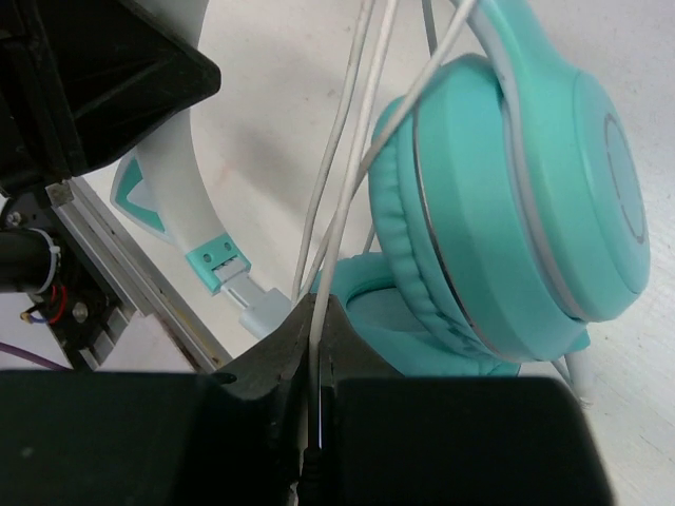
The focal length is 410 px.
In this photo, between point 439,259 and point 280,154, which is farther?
point 280,154

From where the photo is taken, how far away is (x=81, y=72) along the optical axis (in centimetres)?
13.4

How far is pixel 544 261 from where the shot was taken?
0.096 m

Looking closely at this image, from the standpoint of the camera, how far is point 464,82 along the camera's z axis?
0.319 feet

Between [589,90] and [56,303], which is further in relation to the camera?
[56,303]

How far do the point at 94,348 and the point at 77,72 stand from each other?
340 millimetres

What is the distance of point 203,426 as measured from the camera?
0.103ft

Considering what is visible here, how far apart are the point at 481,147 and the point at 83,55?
0.128 meters

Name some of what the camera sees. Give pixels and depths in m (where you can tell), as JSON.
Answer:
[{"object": "round teal cups", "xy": [527, 179], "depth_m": 0.091}, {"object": "headband slider", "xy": [216, 258], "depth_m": 0.203}, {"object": "thin white cable", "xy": [344, 202]}]

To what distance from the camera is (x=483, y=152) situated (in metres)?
0.094

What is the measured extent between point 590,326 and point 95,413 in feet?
0.800

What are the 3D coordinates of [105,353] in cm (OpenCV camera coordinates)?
(-22.1, 9.0, 39.0)

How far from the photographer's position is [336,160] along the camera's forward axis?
28.7 cm

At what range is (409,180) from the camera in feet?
0.327

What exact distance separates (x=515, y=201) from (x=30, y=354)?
43.6 cm

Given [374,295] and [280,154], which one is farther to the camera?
[280,154]

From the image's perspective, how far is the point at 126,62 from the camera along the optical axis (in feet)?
0.475

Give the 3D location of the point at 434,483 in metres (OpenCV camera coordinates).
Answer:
(0.007, 0.016, 0.029)
